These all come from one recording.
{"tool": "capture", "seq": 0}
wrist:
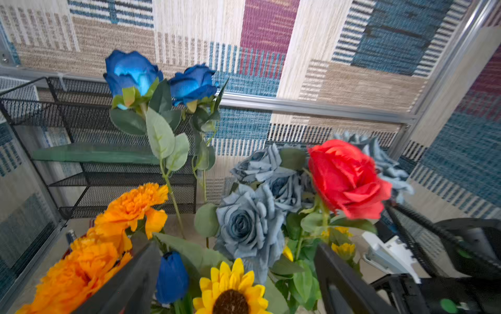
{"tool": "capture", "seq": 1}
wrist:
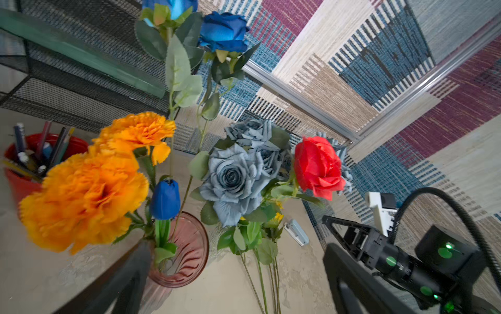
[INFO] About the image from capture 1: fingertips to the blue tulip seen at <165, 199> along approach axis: 8cm
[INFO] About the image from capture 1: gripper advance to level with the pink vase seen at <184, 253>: 13cm
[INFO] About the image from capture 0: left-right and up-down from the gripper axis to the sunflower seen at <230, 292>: 1cm to the left, then 10cm down
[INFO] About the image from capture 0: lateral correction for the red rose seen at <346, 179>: right
